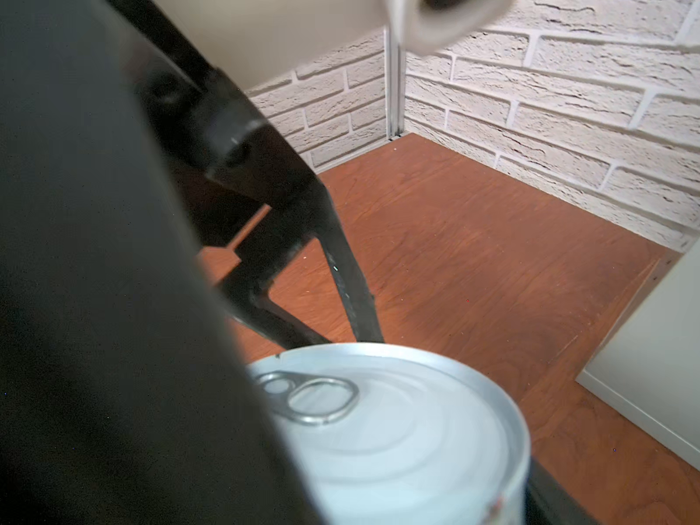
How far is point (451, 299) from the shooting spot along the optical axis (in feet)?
1.246

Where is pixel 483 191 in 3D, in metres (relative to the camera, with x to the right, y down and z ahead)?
(0.242, -0.121, 0.527)

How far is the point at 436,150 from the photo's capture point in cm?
65.1

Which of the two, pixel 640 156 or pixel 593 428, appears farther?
pixel 640 156

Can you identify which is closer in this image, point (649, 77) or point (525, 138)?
point (649, 77)

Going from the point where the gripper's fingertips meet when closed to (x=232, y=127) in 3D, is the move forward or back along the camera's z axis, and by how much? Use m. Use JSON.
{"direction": "back", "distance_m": 0.026}

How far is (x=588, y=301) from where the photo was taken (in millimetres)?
355

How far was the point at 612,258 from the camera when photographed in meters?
0.392

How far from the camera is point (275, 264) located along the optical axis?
120mm

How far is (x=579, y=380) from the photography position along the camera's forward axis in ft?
0.956

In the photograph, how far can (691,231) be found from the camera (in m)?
0.387

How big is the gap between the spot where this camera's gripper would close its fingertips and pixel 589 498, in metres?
0.272

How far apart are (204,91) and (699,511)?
40.2cm

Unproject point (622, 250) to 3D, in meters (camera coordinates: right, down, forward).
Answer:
(0.376, -0.015, 0.399)

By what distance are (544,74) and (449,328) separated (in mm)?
414

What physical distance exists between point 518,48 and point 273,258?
0.568 meters

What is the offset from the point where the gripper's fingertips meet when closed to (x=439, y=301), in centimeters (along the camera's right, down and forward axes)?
(11.5, -0.1, 28.4)

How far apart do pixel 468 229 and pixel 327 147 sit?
1.338 feet

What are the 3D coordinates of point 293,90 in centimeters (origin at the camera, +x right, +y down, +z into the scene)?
(-11.6, -33.0, 59.7)

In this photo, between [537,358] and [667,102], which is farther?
[667,102]

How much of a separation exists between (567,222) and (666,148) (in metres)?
0.135

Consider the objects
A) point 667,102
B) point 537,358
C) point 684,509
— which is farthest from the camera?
point 667,102

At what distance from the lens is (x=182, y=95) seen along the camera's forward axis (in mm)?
68

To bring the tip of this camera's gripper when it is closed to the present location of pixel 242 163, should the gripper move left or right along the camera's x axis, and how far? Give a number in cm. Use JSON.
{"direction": "left", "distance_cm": 2.8}

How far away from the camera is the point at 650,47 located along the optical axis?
350 millimetres

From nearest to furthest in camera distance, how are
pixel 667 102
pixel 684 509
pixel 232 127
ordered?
pixel 232 127 → pixel 684 509 → pixel 667 102

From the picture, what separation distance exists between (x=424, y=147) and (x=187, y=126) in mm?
668
